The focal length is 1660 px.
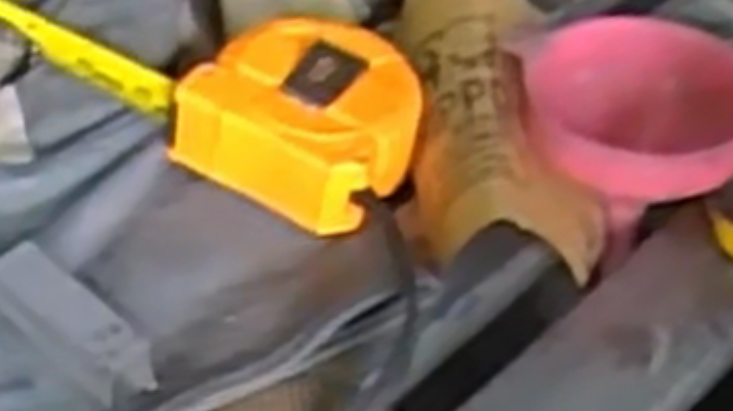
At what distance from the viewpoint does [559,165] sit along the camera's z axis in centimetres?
57.0

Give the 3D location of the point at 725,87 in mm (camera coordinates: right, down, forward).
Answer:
(129, -43, 604)

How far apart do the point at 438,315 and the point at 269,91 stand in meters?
0.099

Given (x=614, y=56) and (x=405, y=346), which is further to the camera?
(x=614, y=56)

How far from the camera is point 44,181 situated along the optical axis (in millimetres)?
601

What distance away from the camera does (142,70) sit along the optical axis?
1.971ft

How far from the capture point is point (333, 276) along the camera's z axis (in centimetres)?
58.3

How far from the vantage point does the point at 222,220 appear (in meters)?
0.597

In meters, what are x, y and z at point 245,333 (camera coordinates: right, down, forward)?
(-0.041, 0.044, 0.564)

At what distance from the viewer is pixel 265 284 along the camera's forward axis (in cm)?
58.2

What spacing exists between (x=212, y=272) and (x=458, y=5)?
14.0cm

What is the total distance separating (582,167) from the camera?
570 millimetres

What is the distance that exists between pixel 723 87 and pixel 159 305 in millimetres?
218

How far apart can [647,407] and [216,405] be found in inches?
5.63

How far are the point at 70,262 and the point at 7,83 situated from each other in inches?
3.41

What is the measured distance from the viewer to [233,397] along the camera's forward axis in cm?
54.2

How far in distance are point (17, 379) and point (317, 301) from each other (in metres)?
0.106

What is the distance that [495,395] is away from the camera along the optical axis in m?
0.553

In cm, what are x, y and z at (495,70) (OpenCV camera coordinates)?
(4.7, -4.8, 60.0)
